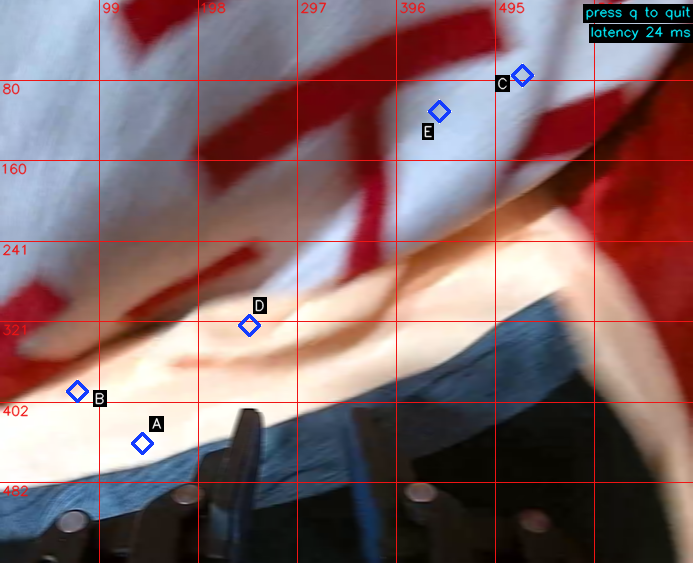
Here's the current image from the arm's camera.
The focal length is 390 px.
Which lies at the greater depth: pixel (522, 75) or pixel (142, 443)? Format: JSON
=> {"result": "pixel (142, 443)"}
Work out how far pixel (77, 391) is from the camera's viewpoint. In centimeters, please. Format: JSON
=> {"result_cm": 16.0}
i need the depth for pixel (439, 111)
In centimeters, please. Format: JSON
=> {"result_cm": 11.4}
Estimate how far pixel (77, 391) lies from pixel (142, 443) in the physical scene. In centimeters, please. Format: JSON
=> {"result_cm": 5.0}
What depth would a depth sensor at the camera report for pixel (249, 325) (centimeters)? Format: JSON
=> {"result_cm": 14.8}
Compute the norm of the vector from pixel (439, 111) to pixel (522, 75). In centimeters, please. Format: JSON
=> {"result_cm": 3.2}
